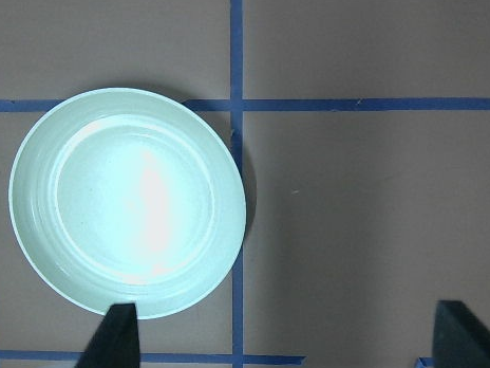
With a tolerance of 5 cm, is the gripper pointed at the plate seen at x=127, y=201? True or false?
False.
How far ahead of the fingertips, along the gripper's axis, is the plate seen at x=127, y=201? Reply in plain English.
The plate seen at x=127, y=201 is 26.3 cm ahead.
